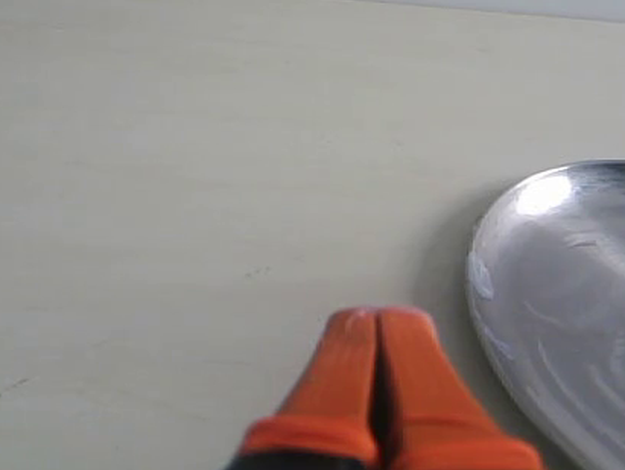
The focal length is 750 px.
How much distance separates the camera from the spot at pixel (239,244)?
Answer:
39.3 cm
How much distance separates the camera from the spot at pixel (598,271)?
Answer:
39.0 cm
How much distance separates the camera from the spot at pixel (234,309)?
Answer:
35.9 cm
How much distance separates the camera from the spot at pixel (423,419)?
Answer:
8.6 cm
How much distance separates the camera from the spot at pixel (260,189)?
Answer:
42.8 cm
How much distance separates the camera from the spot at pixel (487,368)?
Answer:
34.0 cm
